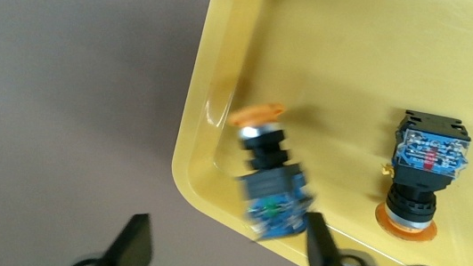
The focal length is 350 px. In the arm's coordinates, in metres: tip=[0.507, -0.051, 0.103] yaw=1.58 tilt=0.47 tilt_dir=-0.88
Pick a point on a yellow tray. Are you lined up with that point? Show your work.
Yellow tray: at (368, 3)
Where the gripper would land: (266, 162)
Gap right in the picture: about 0.046 m
Gap up in the picture: about 0.092 m
Picture right, in the arm's axes = (cos(yaw), sin(yaw)) = (cos(1.58), sin(1.58)) = (-0.009, 1.000)
Picture up, in the arm's axes = (-sin(yaw), cos(yaw)) = (-1.000, -0.009)
Move = gap right * picture right + gap up * picture up = 0.046 * (-0.009, 1.000) + 0.092 * (-1.000, -0.009) = (-0.092, 0.045) m
Goal = tip + move = (0.507, -0.051) + (-0.092, 0.045) = (0.415, -0.006) m
Length of the move = sqrt((-0.092)^2 + 0.045^2) = 0.102 m
Lined up (within 0.02 m)? 0.102 >= 0.02, so no
